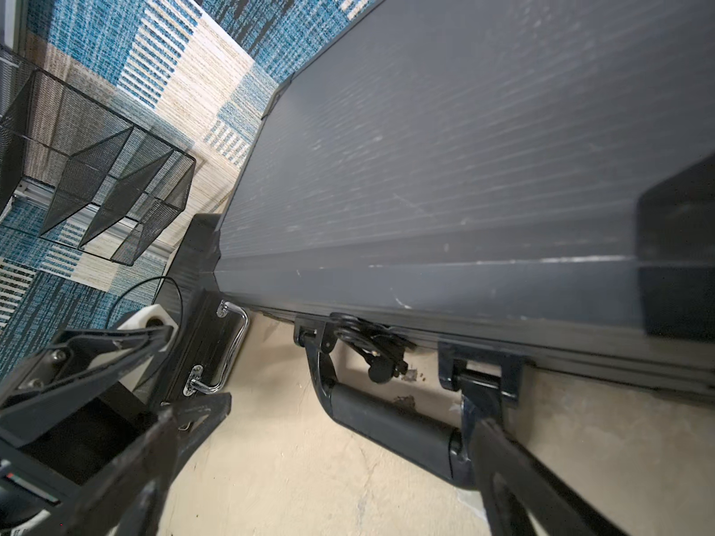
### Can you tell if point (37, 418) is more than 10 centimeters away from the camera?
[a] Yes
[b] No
a

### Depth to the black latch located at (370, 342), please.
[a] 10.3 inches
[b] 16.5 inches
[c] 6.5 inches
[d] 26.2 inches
c

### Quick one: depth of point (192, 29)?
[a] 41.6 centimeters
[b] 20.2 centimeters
a

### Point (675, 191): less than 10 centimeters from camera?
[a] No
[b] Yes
b

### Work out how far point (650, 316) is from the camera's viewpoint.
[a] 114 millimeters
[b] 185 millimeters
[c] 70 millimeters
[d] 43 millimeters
c

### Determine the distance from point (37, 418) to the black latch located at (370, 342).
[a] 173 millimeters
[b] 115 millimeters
a

